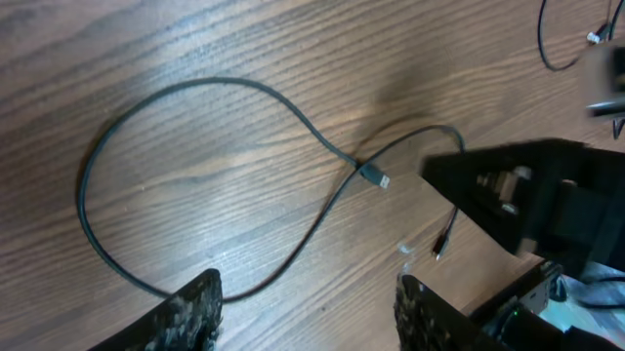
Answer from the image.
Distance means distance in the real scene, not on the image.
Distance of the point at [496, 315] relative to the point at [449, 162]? Around 38.4 cm.
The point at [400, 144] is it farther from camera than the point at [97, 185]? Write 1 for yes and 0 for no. 1
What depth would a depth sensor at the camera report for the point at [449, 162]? Around 21.3 cm.
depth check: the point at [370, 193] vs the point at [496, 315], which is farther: The point at [496, 315].
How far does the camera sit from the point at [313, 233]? Around 31.5 cm.
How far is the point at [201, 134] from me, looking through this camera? Around 24.3 cm.
